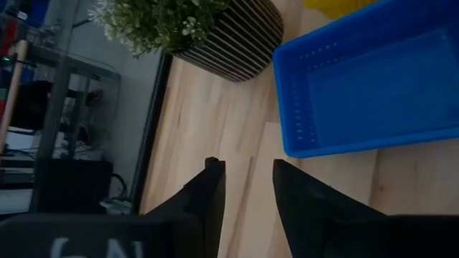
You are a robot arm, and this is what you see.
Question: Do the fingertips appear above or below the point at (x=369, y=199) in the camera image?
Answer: above

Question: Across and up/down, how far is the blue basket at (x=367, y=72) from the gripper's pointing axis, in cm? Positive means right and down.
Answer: (+13.5, -3.1)

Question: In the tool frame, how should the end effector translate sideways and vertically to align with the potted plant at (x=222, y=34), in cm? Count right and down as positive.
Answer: (-2.0, -6.8)

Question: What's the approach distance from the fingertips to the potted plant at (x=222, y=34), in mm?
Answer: 175

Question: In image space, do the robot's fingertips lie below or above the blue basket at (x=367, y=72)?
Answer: below

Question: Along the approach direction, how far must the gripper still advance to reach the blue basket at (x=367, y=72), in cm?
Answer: 15.7

